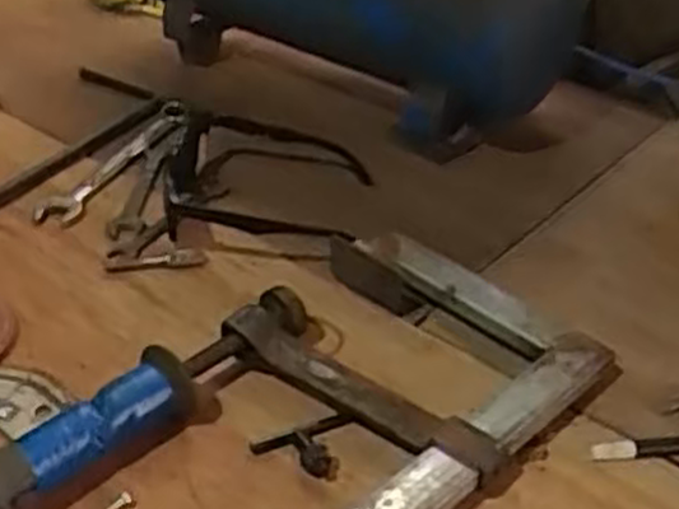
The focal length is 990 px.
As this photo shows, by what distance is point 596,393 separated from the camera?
0.592 meters

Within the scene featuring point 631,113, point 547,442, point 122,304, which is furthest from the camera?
point 631,113

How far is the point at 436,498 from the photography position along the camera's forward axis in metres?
0.493

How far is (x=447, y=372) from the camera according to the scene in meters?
0.611

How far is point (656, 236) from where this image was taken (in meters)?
0.723

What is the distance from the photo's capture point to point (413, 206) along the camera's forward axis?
0.765 meters

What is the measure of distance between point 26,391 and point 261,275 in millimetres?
181

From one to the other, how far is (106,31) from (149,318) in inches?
19.24

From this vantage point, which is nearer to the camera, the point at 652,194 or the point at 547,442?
the point at 547,442

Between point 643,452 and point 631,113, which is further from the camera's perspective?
point 631,113

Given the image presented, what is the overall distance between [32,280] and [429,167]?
0.326 metres

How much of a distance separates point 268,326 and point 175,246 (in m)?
0.131

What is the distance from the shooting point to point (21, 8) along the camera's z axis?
3.425 feet

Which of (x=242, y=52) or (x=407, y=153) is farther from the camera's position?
(x=242, y=52)

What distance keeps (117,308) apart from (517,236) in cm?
29.4

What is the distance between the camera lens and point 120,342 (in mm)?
612

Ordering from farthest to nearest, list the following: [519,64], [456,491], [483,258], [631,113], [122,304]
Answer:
[631,113] > [519,64] > [483,258] > [122,304] > [456,491]

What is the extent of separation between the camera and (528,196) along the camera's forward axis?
0.767 metres

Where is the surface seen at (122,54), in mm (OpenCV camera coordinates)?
(-214, -199, 975)

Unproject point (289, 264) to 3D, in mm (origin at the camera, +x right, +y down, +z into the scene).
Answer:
(-35, 7, 691)

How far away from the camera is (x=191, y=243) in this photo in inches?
27.25

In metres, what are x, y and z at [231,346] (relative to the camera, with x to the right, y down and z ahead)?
(-0.064, 0.054, 0.583)

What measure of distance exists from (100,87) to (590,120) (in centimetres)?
43.3
